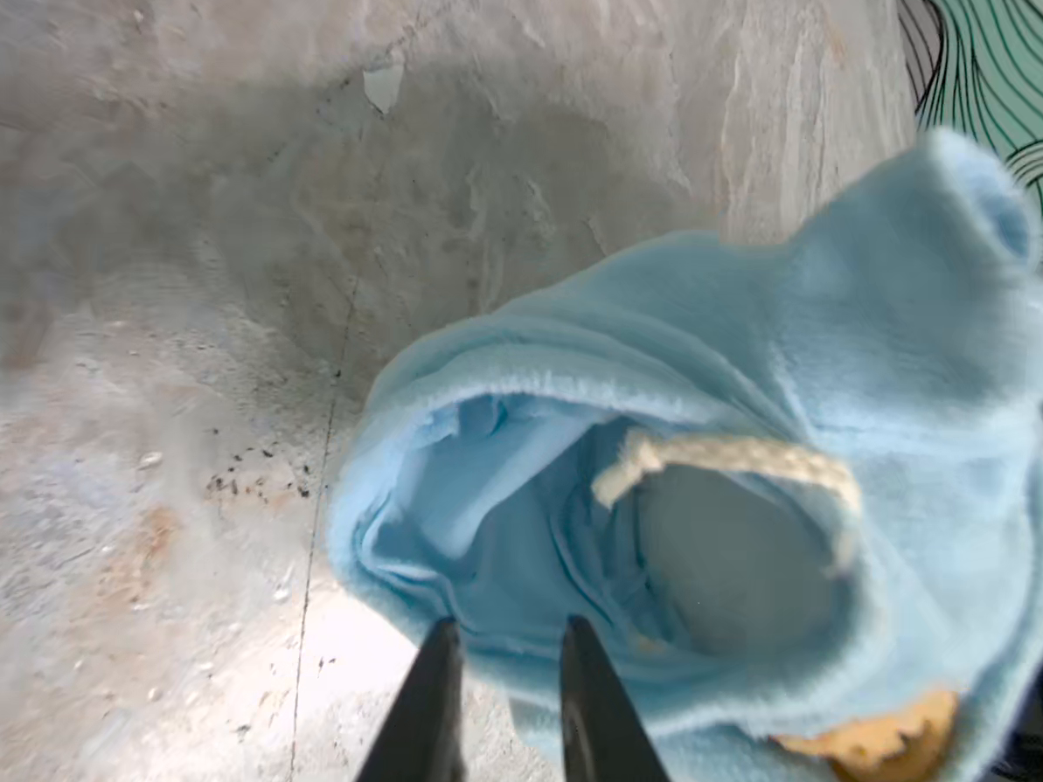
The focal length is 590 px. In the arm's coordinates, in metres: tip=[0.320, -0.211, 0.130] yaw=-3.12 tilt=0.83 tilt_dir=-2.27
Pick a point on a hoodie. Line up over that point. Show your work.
Hoodie: at (818, 330)
Spot straight below the gripper: (284, 514)
Gap right in the image ≈ 0.045 m
Gap up in the image ≈ 0.047 m
Image right, in the arm's axes = (cos(yaw), sin(yaw)) = (cos(-3.12), sin(-3.12)) = (-1.000, -0.022)
Image up, in the arm's axes = (-sin(yaw), cos(yaw)) = (0.022, -1.000)
Move = gap right × image right + gap up × image up = 0.045 × (-1.000, -0.022) + 0.047 × (0.022, -1.000) = (-0.044, -0.048) m
Goal = tip + move = (0.320, -0.211) + (-0.044, -0.048) = (0.276, -0.259) m
Length of the move = √((-0.044)² + (-0.048)²) = 0.065 m
Lined up to begin with (within 0.02 m)? 0.065 ≥ 0.02, so no
